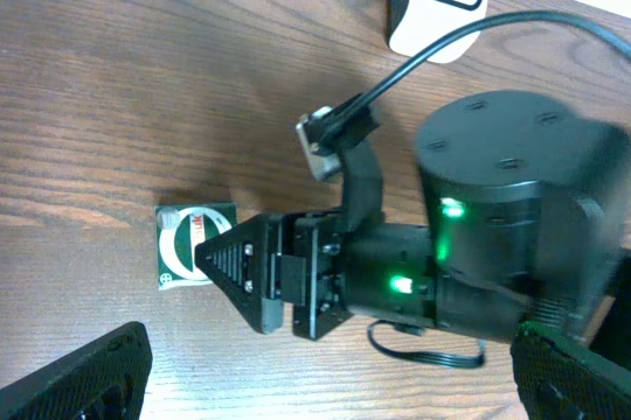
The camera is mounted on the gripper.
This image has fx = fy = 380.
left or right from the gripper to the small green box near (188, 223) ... left
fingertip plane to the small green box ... 19 cm
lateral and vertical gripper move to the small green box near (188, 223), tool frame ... 11 cm left, then 7 cm down
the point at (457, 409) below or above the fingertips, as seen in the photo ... below
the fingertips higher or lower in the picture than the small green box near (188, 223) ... lower
